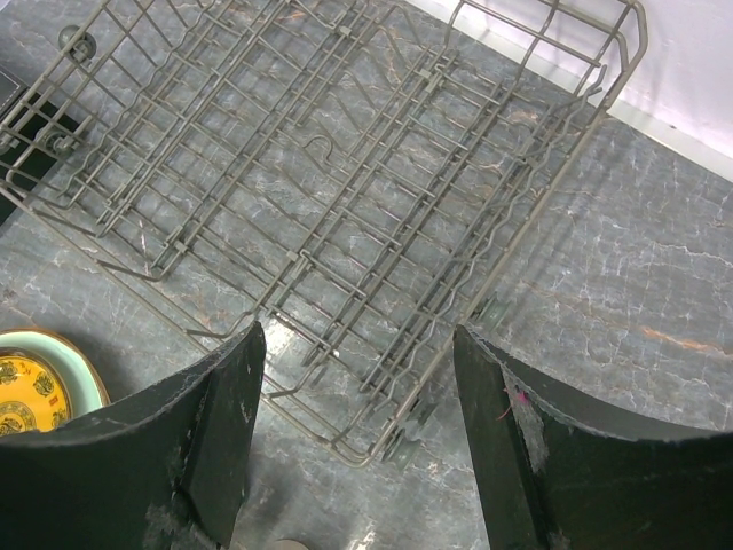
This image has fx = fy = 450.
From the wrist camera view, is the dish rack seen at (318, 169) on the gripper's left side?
Yes

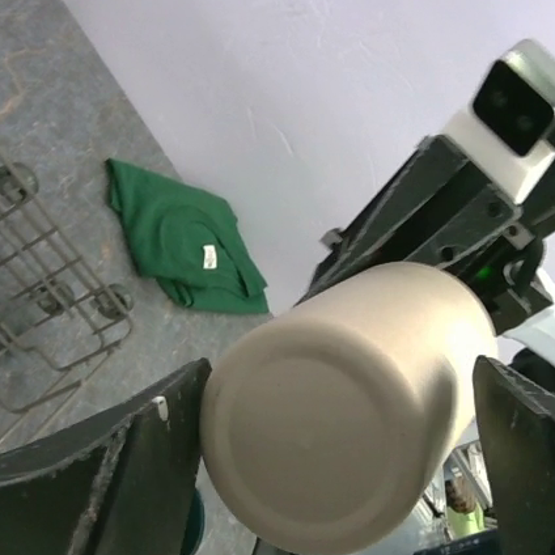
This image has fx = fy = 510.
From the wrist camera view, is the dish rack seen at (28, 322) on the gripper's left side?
Yes

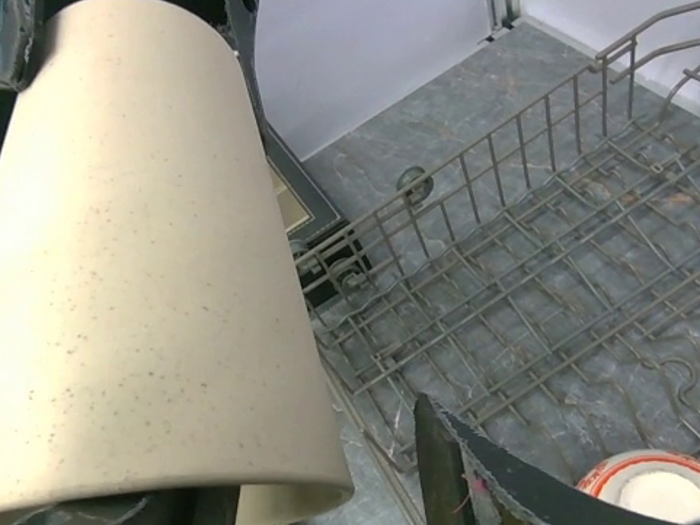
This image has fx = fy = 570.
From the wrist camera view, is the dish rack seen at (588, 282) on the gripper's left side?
No

